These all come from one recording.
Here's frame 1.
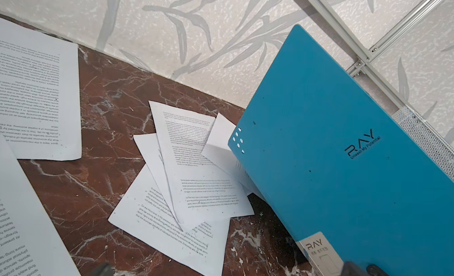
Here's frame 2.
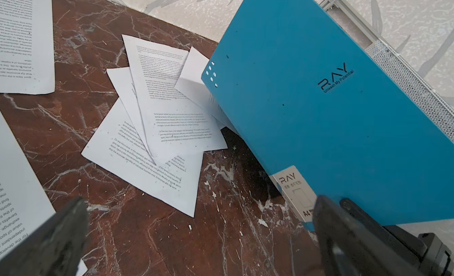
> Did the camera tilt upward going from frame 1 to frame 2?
No
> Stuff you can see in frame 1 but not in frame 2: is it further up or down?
Up
